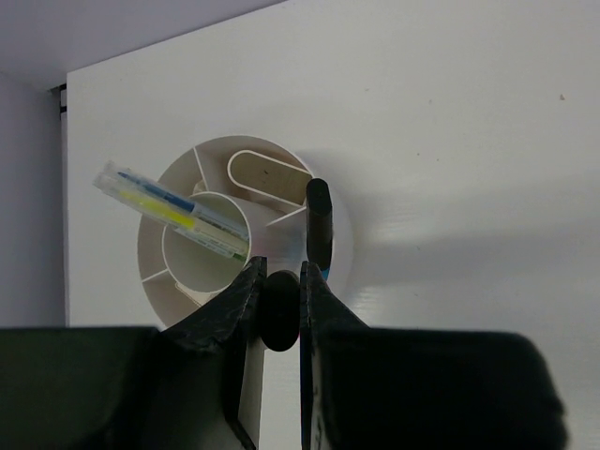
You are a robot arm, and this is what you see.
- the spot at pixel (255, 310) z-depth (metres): 0.098
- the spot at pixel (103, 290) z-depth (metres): 0.396
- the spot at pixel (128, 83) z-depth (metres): 0.410
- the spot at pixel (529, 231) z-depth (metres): 0.270
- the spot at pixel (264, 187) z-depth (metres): 0.267
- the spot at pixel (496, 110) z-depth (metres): 0.284
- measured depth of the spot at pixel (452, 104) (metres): 0.295
